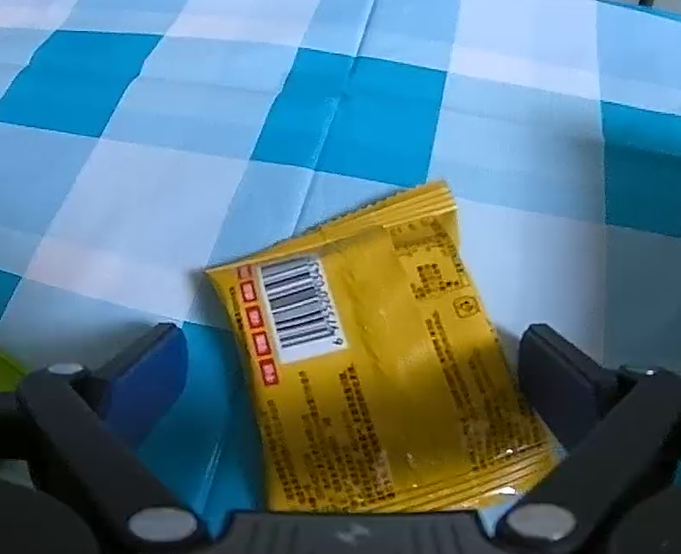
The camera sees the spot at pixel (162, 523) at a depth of 6.0 cm.
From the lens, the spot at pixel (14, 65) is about 22.8 cm away.
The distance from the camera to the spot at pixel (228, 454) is 15.0 cm.
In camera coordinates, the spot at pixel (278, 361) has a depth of 15.0 cm.
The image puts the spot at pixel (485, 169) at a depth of 19.2 cm.
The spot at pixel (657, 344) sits 16.1 cm from the camera.
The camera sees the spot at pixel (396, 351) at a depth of 15.0 cm.
